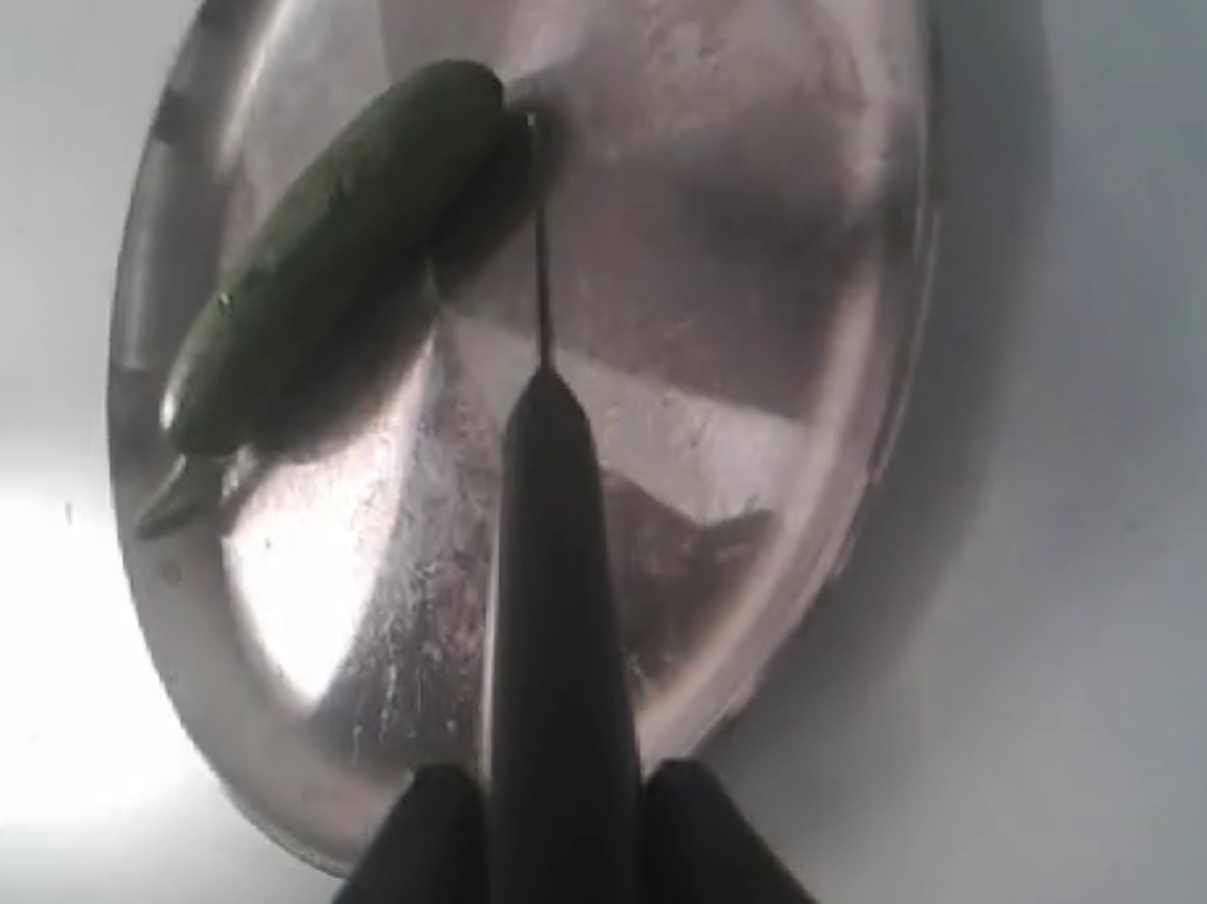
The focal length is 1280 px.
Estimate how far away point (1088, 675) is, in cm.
20.0
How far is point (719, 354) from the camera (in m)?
0.251
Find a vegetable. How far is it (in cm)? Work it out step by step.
Location: (325, 249)
Opposite edges: (168, 439), (489, 71)
Size in the image = √((489 − 168)² + (439 − 71)²) = 488 px
Physical size ≈ 12.7 cm
Distance from the camera = focal length × physical size ÷ size in the image = 1280 × 12.7 ÷ 488 = 33.3 cm
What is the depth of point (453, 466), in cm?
30.6
